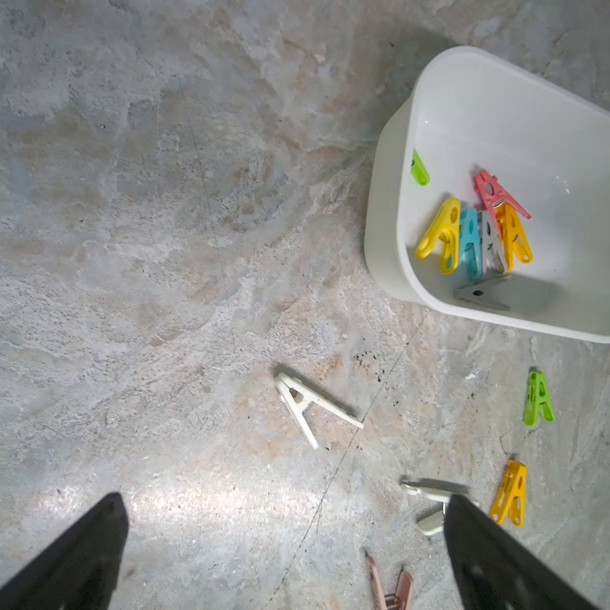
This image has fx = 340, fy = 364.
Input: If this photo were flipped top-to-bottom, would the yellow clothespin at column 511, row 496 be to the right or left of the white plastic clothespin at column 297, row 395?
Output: right
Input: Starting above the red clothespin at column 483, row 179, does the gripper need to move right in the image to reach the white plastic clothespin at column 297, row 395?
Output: no
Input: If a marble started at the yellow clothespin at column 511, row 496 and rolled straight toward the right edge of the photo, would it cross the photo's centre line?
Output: no
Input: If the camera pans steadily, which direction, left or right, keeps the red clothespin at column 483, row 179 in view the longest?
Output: right
